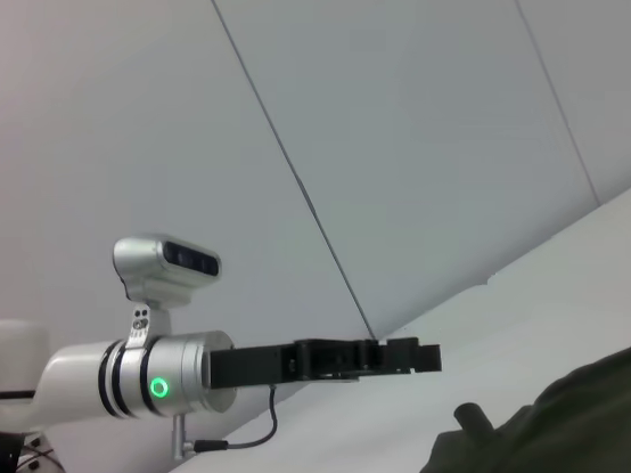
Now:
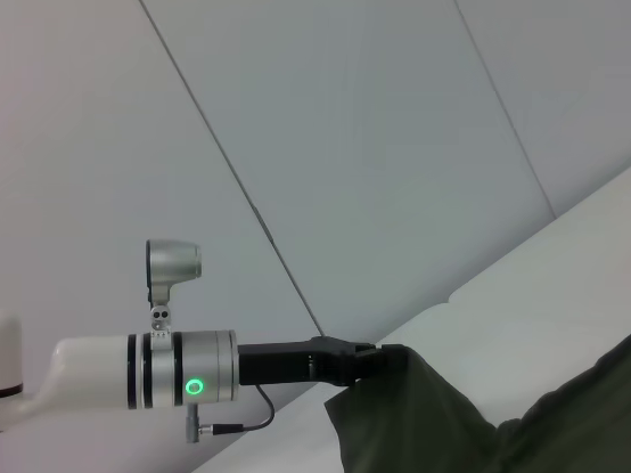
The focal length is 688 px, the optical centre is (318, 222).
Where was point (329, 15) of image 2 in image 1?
out of view
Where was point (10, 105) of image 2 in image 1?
[70, 76]
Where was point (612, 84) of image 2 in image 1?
out of view
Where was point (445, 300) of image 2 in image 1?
[484, 281]
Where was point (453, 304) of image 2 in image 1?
[493, 285]
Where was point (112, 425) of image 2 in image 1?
hidden
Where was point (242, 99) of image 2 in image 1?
[291, 76]
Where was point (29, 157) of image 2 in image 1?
[86, 127]
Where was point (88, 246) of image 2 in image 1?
[140, 215]
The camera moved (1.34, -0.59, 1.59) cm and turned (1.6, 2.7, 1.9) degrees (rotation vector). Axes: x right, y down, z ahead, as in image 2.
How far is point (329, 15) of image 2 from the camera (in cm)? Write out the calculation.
Match in image 1: out of view, so can't triangulate
Depth by eye ~ 86.8 cm
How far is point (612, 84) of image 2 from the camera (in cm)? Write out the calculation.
Match in image 1: out of view, so can't triangulate
Depth by eye ~ 102.2 cm
